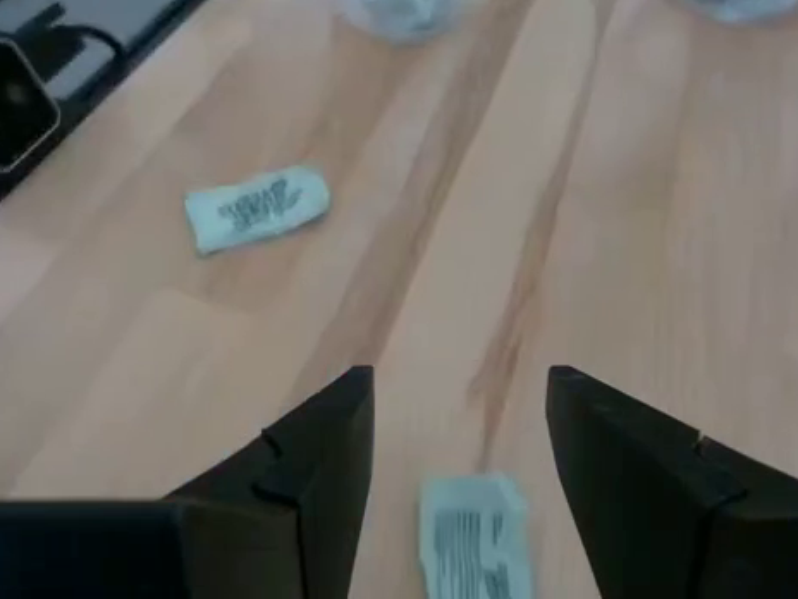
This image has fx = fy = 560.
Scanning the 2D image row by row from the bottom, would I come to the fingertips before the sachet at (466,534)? No
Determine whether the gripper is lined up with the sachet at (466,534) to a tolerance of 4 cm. No
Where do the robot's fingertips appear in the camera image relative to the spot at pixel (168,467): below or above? Above
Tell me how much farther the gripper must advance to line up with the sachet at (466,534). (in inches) Approximately 1.4 in
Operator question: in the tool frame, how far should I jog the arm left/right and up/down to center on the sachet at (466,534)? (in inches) Right by 0.3 in, then down by 2.8 in
